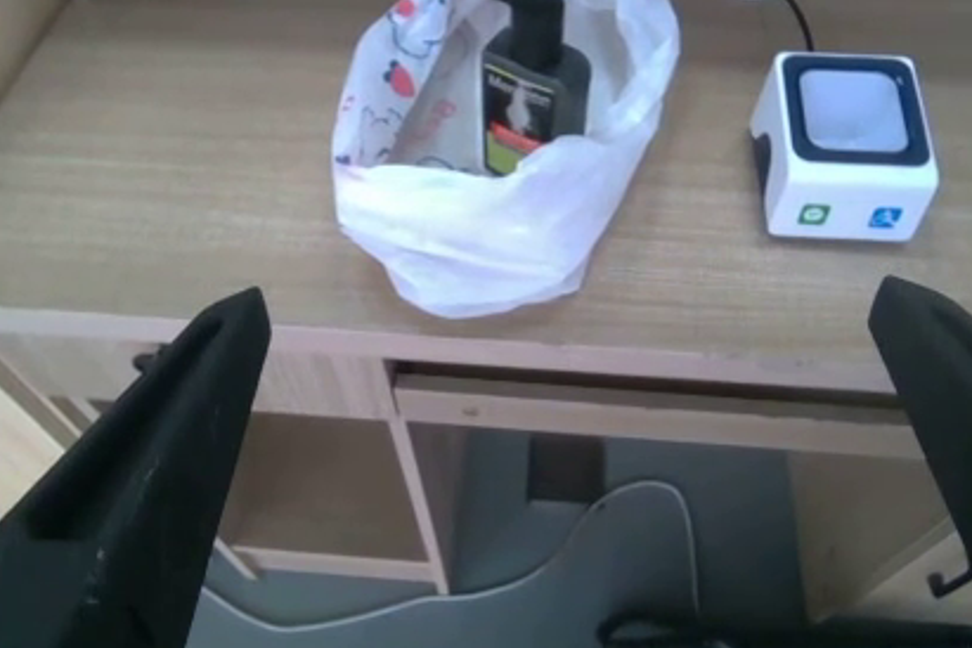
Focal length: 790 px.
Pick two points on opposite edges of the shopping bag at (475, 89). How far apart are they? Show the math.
Actual span ≈ 20.9 cm
Edges: (365, 34), (636, 169)
Span in the image = √((636 - 365)² + (169 - 34)²) = 303 px
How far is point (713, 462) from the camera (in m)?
1.207
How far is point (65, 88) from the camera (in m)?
0.603
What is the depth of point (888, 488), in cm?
83.8
